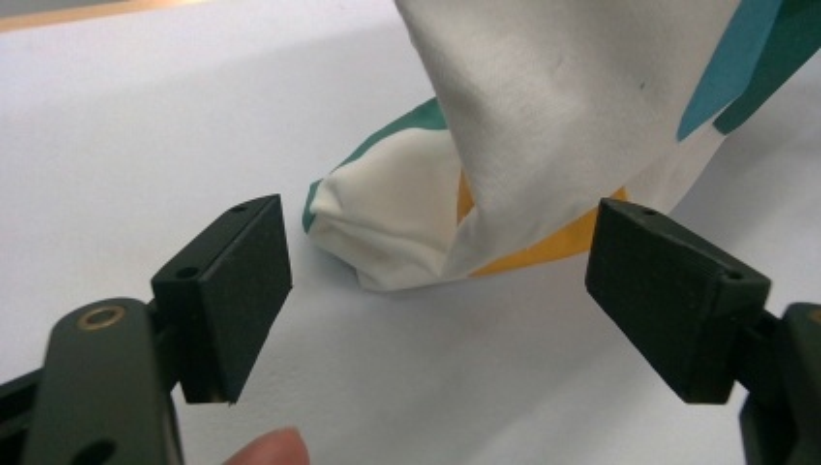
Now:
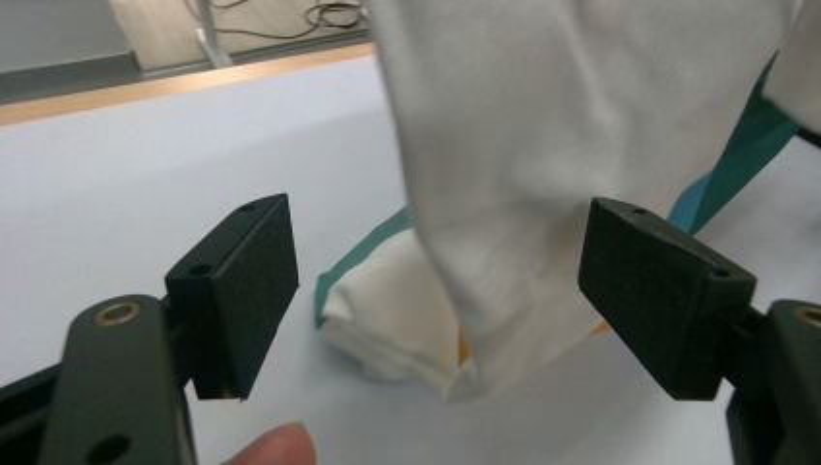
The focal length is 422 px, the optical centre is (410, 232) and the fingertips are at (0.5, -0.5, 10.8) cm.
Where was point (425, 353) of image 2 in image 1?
[418, 233]
